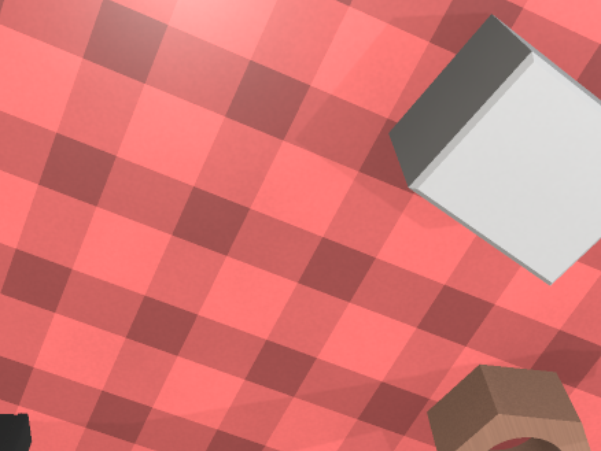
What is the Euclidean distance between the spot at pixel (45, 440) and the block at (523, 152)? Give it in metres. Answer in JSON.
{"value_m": 0.110}
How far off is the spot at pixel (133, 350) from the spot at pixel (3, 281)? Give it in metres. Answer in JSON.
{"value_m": 0.027}
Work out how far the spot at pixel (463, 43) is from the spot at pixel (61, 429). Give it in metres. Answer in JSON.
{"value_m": 0.107}
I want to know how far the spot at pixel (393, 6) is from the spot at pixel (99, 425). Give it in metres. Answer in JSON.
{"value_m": 0.099}
